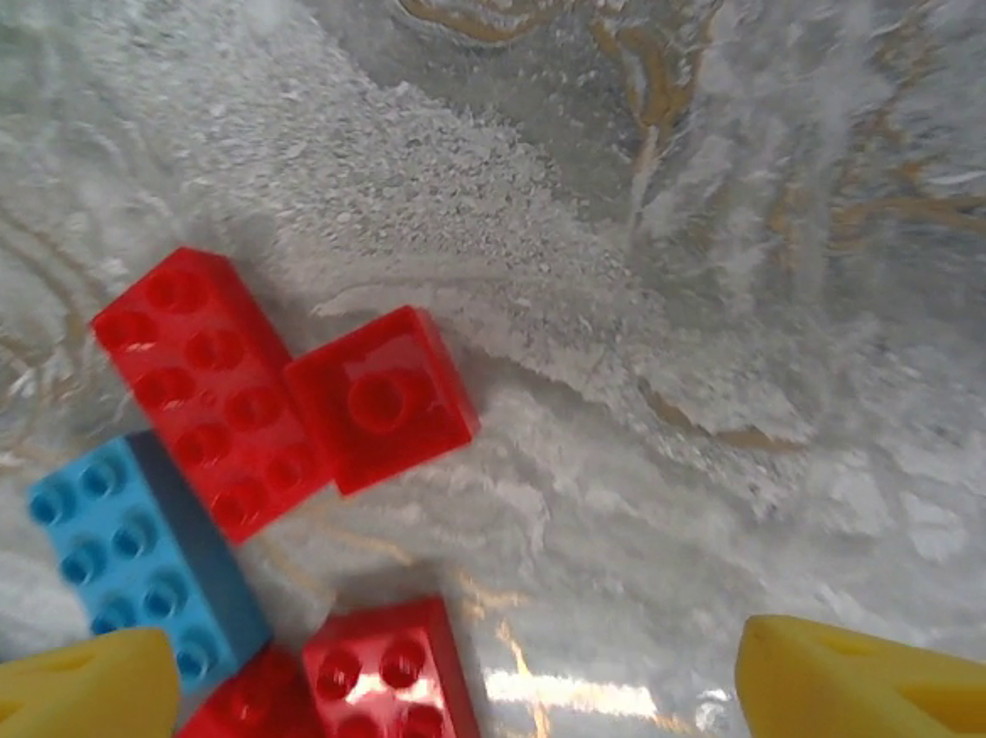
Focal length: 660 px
### Suppose the picture is spun 180°: on which side of the small blue brick at (145, 556) does the red rectangular plastic brick at (385, 666) land, left or right?
Left

### Which horizontal direction in the image must a gripper holding the red rectangular plastic brick at (385, 666) go to deliver it to the small blue brick at (145, 556), left or right?
Left

